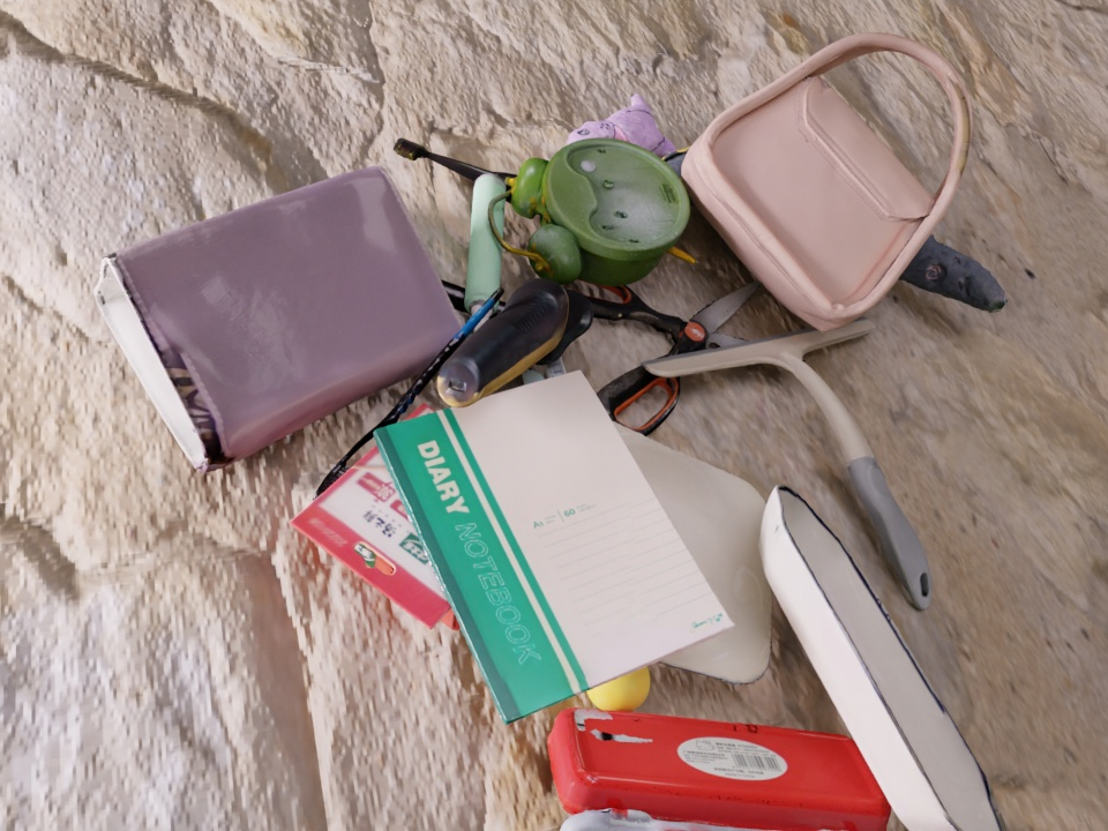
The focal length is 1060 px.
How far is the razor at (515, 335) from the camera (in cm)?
72.2
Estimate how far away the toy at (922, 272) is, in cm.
92.2
